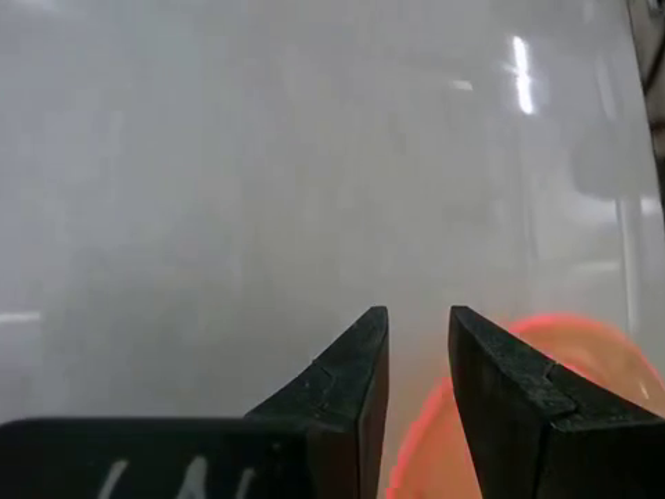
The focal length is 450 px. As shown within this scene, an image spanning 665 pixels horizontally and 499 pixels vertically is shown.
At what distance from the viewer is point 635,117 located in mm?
265

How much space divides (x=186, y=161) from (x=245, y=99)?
3.1cm

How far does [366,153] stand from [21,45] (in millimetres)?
109

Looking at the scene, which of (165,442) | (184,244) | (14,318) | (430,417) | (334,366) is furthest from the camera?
(430,417)

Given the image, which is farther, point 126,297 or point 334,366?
point 126,297

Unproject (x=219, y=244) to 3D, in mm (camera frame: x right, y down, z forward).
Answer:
(-35, -2, 146)

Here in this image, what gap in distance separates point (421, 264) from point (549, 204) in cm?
8.8

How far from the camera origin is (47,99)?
0.133 meters

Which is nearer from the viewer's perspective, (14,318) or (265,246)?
(14,318)

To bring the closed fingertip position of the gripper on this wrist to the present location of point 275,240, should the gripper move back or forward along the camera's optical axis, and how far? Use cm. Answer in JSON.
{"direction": "forward", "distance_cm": 4.6}

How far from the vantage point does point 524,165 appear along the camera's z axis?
21.3cm

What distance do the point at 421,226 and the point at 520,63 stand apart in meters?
0.117

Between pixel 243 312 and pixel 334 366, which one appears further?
pixel 243 312

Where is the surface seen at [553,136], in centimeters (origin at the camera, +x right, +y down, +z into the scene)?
(11.7, -6.0, 22.6)

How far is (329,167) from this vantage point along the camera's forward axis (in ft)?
0.548

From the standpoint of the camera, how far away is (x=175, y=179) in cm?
14.3

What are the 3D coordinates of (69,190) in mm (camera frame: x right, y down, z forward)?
(-72, -16, 131)

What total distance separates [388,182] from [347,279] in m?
0.044

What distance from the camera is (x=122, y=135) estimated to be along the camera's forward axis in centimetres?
13.9

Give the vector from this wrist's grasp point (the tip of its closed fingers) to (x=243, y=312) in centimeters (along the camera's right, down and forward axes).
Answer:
(-4.9, 0.0, 3.7)

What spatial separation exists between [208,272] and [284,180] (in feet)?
0.134

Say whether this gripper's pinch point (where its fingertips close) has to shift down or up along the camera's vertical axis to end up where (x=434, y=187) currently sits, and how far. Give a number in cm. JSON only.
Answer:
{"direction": "up", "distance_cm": 4.6}

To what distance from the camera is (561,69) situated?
0.787ft

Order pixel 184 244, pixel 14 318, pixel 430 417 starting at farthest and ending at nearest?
pixel 430 417, pixel 184 244, pixel 14 318

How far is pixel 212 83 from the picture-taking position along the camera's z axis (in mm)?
154

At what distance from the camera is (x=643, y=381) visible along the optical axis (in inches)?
7.41

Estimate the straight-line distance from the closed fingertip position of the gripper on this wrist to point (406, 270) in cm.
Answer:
6.8
